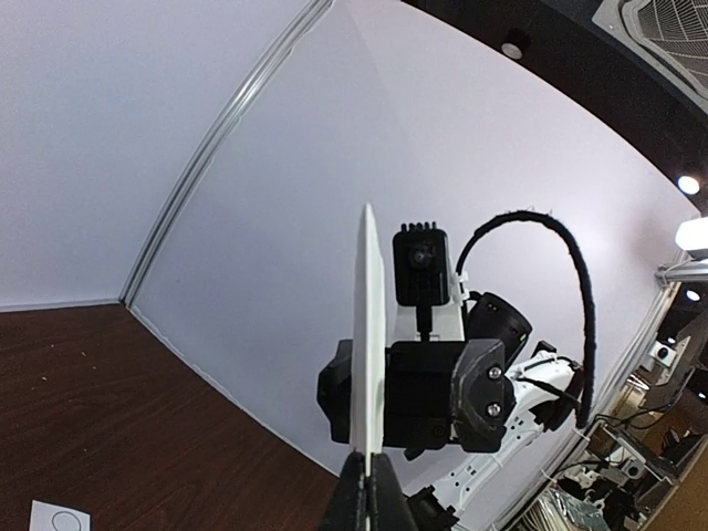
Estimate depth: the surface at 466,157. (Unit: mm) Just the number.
704

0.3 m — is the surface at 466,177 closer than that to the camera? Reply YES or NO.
NO

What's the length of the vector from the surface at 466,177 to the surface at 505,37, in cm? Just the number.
165

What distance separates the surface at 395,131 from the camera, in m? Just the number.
0.73

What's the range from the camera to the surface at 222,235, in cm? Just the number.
77

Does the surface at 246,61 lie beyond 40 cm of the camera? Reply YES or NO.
YES

